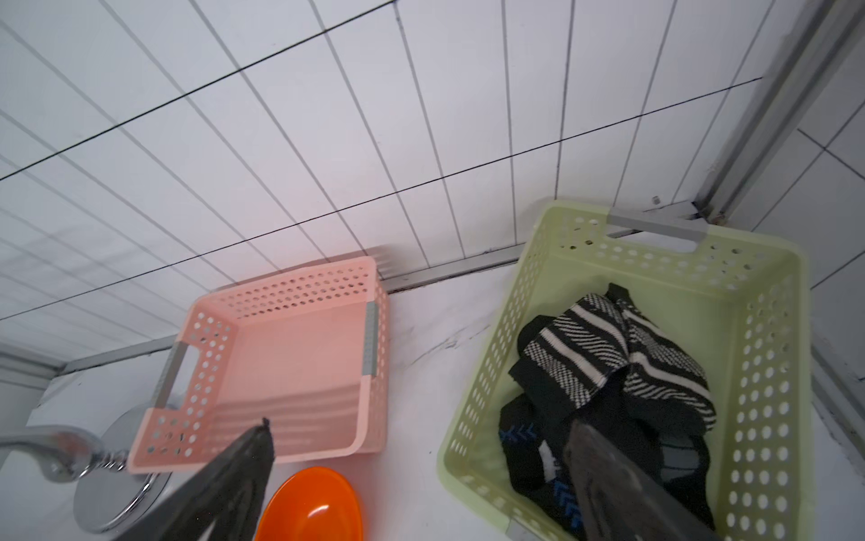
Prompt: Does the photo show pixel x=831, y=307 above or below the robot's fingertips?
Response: above

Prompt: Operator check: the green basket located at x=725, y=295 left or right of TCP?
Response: right

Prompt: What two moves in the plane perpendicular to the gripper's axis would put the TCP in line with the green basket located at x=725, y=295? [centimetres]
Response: right: 31.2 centimetres / down: 7.3 centimetres

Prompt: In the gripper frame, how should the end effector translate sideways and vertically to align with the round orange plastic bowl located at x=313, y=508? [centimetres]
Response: left: 11.1 centimetres / down: 25.7 centimetres

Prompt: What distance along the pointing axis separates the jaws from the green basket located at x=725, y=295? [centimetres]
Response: around 20.6 centimetres

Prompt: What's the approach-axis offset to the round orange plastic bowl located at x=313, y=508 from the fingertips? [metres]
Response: around 0.114 metres

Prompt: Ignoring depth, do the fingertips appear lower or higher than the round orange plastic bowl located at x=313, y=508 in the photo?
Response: higher

